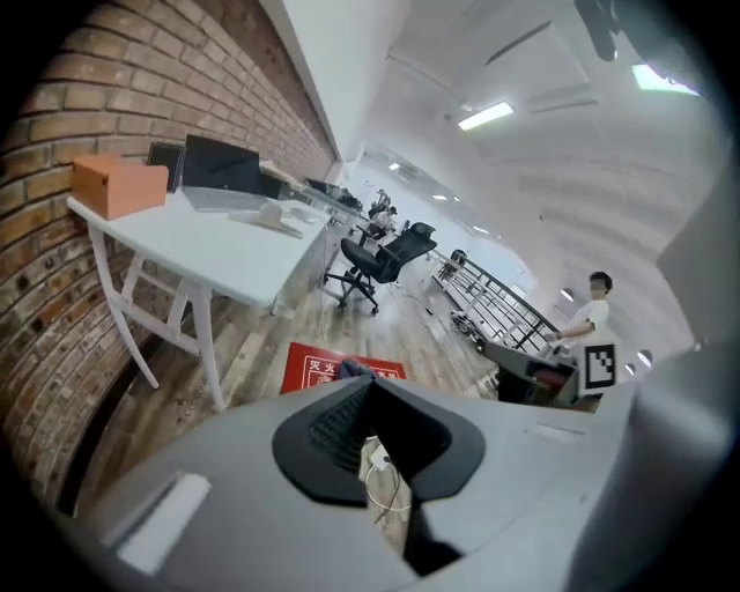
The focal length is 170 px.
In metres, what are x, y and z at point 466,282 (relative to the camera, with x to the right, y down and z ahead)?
(2.578, -0.289, 4.223)

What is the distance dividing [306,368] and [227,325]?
2.758ft

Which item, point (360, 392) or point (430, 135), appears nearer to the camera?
point (360, 392)

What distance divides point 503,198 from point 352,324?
15.490 ft

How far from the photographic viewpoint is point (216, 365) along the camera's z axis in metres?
0.664

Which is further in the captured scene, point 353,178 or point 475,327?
point 353,178

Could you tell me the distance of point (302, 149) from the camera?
138.1 centimetres

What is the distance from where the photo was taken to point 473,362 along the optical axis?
2.005 metres

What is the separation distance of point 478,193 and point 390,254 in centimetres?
389.3

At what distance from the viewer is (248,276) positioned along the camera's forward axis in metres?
0.216

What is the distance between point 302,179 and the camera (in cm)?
189.2

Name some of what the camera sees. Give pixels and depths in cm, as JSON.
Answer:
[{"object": "box", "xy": [315, 371], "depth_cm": 38.6}]

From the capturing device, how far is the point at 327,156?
2.386 m

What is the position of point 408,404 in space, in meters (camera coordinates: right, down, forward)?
(0.020, 0.053, 0.075)

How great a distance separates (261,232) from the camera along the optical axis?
33.4 centimetres

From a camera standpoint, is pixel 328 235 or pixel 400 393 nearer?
pixel 400 393

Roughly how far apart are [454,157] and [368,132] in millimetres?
1969

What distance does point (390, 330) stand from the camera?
5.652 feet
